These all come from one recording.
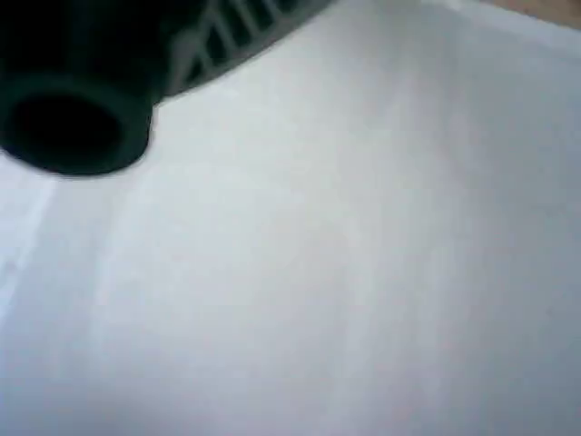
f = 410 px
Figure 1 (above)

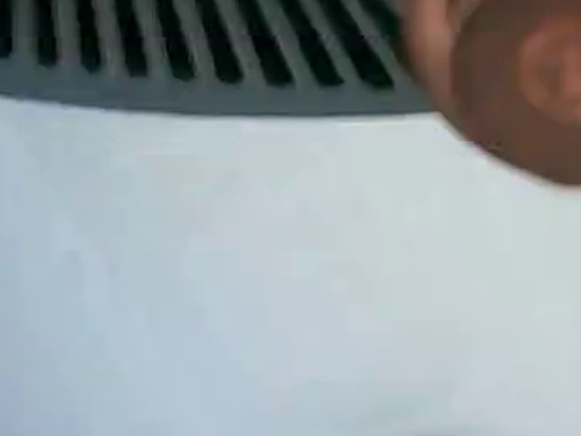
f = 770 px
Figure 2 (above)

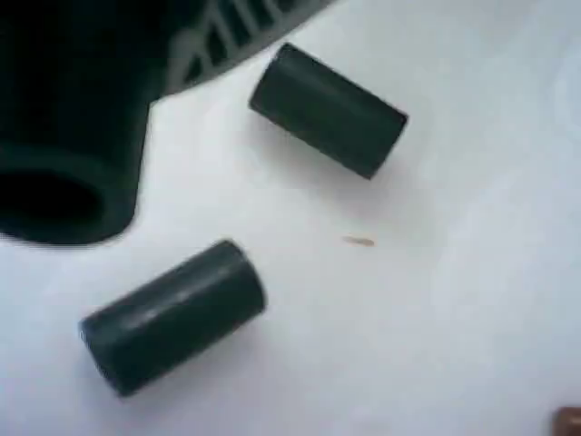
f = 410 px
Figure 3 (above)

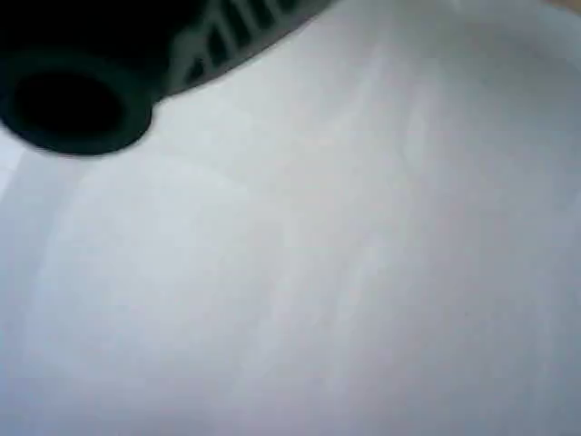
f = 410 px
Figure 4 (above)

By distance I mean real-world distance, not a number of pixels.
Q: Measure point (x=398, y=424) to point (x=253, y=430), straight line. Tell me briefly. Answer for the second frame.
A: Going straight from point (x=398, y=424) to point (x=253, y=430) covers 1.5 inches.
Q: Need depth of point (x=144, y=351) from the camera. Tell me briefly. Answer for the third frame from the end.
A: Point (x=144, y=351) sits 9.4 inches from the camera.
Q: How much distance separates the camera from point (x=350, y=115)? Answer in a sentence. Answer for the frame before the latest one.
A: Seen from the camera, point (x=350, y=115) lies at a depth of 7.2 inches.
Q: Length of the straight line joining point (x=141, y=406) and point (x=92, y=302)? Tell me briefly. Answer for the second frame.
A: The distance from point (x=141, y=406) to point (x=92, y=302) is 1.4 inches.
